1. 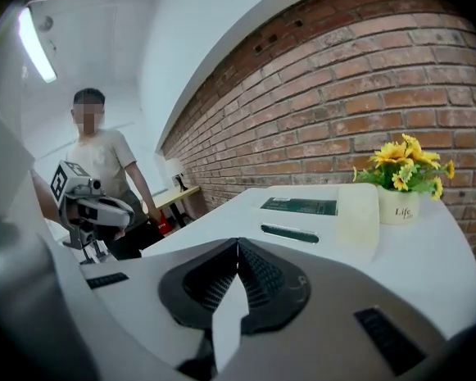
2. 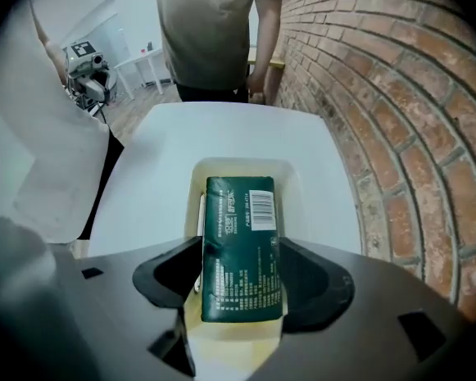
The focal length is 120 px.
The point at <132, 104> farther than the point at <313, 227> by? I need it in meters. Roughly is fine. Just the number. 1.44
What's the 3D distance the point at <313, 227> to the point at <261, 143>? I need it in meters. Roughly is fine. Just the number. 0.21
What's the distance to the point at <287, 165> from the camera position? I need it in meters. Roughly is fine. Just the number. 0.25
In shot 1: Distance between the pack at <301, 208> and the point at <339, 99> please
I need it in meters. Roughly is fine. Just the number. 0.36
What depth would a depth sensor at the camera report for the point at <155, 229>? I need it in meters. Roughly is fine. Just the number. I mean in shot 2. 0.20
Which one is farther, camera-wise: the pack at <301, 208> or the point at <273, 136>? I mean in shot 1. point at <273, 136>
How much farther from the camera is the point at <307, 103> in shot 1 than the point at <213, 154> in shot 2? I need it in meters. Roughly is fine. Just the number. 0.08
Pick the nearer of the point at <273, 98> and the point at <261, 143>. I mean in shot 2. point at <261, 143>
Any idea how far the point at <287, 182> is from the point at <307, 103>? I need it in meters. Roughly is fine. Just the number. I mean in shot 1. 0.32
